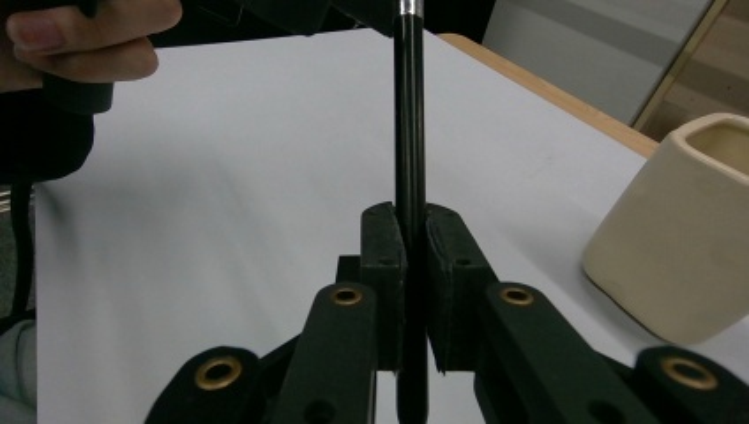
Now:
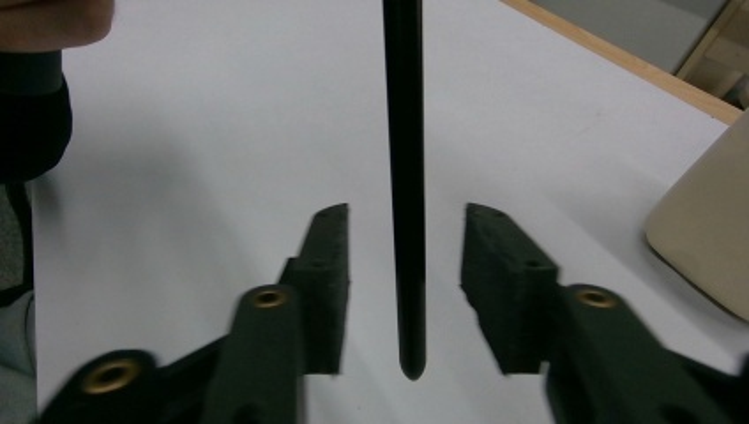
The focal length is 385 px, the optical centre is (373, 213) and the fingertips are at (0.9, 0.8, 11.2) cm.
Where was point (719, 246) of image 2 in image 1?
[638, 275]
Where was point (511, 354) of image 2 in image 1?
[447, 352]
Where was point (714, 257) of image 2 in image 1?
[636, 284]
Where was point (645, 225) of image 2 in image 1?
[583, 255]
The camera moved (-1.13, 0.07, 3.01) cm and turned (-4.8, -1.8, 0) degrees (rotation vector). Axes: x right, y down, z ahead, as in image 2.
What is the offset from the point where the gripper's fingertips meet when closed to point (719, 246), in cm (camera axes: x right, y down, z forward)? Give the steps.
In image 1: (638, 275)
Lens distortion: small
Without the rotation = (638, 275) rotated by (4.8, 1.8, 0) degrees = (653, 243)
Disparity in x = 653 - 719 = -66 px
Pixels from centre = 653 - 373 = 280 px
Depth = (focal length · move right - pixels from centre · move ahead) / disparity = (385 · (-1.13) - 280 · 3.01) / (-66) = (-435.05 - 842.8) / (-66) = -1277.85 / (-66) = 19.4 cm
Right of the camera ≈ 17.7 cm
Down from the camera ≈ 1.7 cm
Offset = (right, down, depth) - fingertips = (17.7, 1.7, 19.4) - (0.9, 0.8, 11.2) = (16.8, 0.9, 8.2) cm
Is that point where the fingertips would close? no
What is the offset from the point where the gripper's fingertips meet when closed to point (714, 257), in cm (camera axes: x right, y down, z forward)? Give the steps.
In image 1: (636, 284)
Lens distortion: small
Without the rotation = (636, 284) rotated by (4.8, 1.8, 0) degrees = (651, 252)
Disparity in x = 651 - 714 = -63 px
Pixels from centre = 651 - 373 = 278 px
Depth = (focal length · move right - pixels from centre · move ahead) / disparity = (385 · (-1.13) - 278 · 3.01) / (-63) = (-435.05 - 836.78) / (-63) = -1271.83 / (-63) = 20.2 cm
Right of the camera ≈ 18.1 cm
Down from the camera ≈ 2.3 cm
Offset = (right, down, depth) - fingertips = (18.1, 2.3, 20.2) - (0.9, 0.8, 11.2) = (17.2, 1.5, 9.0) cm
Is that point where the fingertips would close? no
